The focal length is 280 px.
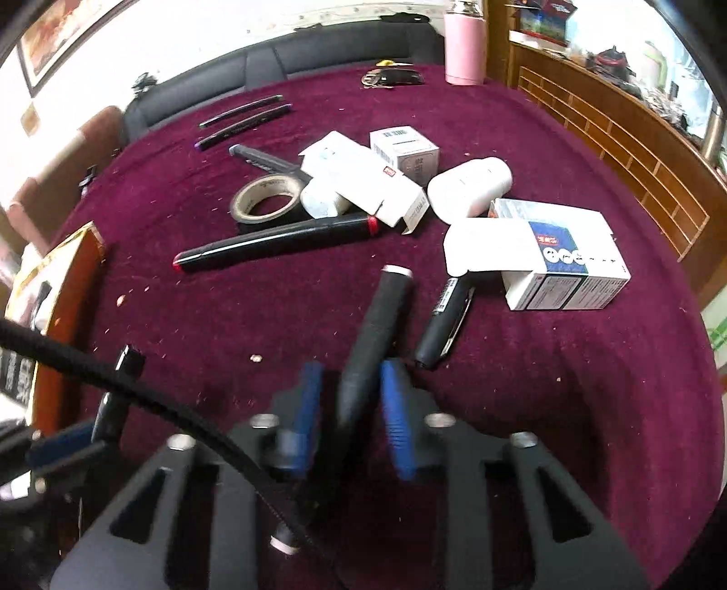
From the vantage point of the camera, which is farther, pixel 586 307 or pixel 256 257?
pixel 256 257

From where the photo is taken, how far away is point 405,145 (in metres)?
0.173

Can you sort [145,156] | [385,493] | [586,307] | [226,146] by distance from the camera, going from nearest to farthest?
[385,493]
[586,307]
[226,146]
[145,156]

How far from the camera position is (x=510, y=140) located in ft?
0.751

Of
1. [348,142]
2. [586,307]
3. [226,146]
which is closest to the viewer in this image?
[586,307]

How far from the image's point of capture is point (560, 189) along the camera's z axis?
0.595 feet

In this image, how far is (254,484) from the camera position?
0.053 m

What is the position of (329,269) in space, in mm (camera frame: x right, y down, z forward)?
(-12, -17, 162)

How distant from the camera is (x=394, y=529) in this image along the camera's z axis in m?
0.086

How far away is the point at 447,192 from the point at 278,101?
377 millimetres

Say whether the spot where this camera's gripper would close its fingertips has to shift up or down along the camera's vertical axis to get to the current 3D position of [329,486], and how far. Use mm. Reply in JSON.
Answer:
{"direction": "down", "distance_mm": 39}

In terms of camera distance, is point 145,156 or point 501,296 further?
point 145,156

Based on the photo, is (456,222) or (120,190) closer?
(456,222)

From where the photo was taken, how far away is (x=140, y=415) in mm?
123

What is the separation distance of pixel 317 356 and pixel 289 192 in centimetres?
13.5

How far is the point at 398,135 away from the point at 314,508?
23.3cm

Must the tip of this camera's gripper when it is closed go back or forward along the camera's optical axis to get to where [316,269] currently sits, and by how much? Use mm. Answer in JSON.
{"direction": "forward", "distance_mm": 34}

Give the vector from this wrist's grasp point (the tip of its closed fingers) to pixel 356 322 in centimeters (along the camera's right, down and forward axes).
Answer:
(0.2, -2.4, 1.2)

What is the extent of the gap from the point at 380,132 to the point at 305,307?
0.473 ft

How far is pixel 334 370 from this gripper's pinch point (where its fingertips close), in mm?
9

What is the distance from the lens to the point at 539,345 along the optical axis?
0.119 meters

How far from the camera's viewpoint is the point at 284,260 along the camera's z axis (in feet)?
0.560

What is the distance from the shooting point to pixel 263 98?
38.9 cm

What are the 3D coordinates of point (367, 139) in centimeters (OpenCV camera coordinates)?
(1.8, -15.7, 24.4)

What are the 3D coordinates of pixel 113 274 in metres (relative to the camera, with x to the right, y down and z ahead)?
(-0.225, -0.023, 0.196)

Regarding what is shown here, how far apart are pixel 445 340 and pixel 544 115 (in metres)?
0.399

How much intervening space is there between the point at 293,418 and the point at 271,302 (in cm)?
8.6
